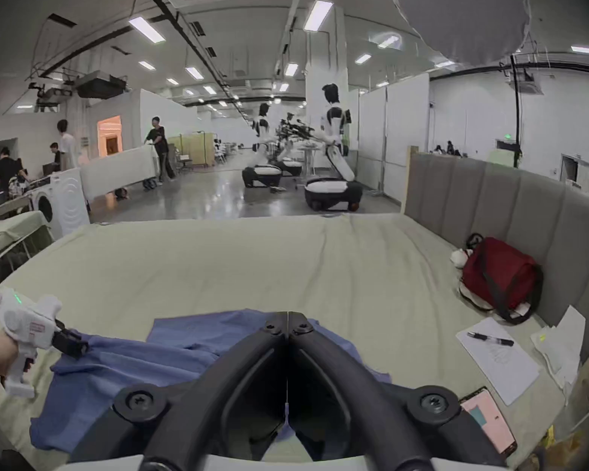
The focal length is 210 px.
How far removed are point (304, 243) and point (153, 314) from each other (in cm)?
54.7

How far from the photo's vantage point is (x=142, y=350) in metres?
0.310

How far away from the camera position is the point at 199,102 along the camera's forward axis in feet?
21.426

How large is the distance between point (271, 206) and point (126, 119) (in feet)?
20.983

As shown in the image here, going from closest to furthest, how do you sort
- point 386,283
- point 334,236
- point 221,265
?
point 386,283 → point 221,265 → point 334,236

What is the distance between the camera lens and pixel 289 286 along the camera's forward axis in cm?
55.0

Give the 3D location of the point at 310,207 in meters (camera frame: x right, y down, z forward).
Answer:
(0.207, -0.360, 2.764)

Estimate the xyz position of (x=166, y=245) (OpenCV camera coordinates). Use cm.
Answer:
(-50.4, 4.3, 74.8)

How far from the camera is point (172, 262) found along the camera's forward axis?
0.640 m

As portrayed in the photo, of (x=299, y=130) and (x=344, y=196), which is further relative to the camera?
(x=344, y=196)

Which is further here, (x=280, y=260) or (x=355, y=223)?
(x=355, y=223)

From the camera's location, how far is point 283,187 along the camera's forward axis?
391.7 centimetres

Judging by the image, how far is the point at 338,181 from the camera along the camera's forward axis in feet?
8.279

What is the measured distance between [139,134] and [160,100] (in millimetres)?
1669

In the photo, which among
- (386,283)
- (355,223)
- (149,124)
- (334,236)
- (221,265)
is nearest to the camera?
(386,283)

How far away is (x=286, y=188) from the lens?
12.404 ft

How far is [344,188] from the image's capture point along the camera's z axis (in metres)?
2.450

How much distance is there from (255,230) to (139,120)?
7.164 meters

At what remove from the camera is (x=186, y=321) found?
1.326ft

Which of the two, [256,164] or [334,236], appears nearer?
[334,236]

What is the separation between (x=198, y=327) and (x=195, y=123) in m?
8.442

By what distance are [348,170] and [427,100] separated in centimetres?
135.4

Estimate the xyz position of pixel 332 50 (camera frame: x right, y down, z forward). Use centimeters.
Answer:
(110.5, -514.9, 445.4)
